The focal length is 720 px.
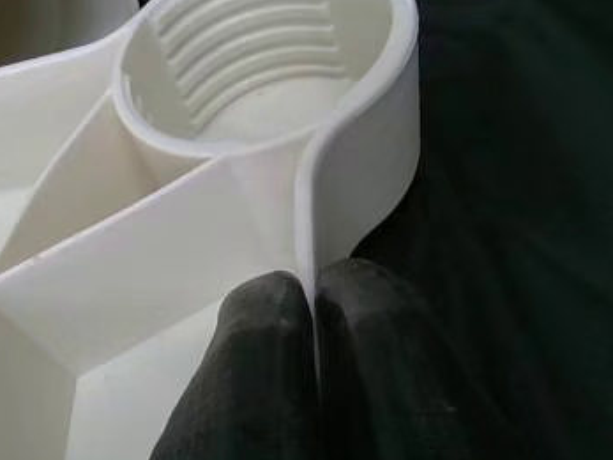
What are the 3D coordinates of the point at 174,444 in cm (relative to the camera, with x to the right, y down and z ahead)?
(-1.2, 2.0, 6.5)

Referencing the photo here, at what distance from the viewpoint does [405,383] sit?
0.213 ft

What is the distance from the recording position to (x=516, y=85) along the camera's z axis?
14.7 centimetres

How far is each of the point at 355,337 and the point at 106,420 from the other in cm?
7.3

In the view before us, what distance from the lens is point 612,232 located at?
0.410ft

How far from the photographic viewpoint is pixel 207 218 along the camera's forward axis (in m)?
0.118

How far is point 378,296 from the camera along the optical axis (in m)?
0.075

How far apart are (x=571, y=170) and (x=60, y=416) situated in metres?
0.105

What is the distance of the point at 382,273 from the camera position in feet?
0.265

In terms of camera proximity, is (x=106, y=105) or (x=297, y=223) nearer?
(x=297, y=223)

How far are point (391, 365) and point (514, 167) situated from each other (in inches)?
3.13

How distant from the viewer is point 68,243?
0.385 ft

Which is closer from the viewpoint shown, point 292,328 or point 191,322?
point 292,328

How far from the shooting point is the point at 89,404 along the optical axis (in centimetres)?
13.1

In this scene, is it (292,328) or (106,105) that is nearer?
(292,328)

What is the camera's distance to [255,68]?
0.507ft

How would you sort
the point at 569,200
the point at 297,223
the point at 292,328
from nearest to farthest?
the point at 292,328
the point at 297,223
the point at 569,200

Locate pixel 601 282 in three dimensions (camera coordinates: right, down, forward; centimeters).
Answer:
(4.8, 0.9, 12.0)

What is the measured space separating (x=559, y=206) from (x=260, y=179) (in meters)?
0.054

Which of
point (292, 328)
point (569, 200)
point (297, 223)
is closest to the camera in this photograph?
point (292, 328)

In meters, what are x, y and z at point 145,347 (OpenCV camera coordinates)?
(-0.030, 0.022, 0.133)
